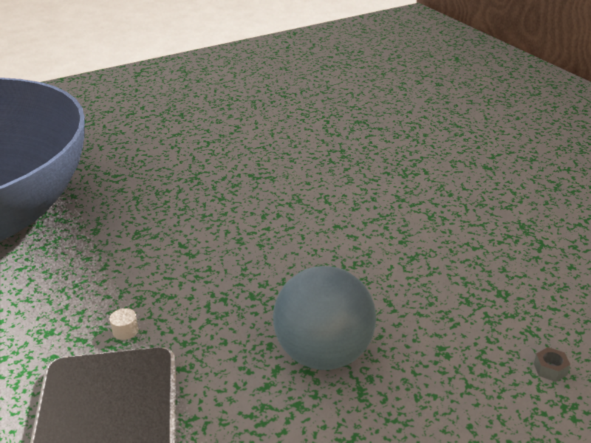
* **camera-to-ball at x=324, y=317 distance (centimetres):** 37.4
* **depth to the nut at x=553, y=359 (centimetres):** 40.8
* **the spot at x=9, y=128 camera range (centimetres):** 58.6
* **the cap at x=124, y=323 z distance from camera (centimetres):** 42.6
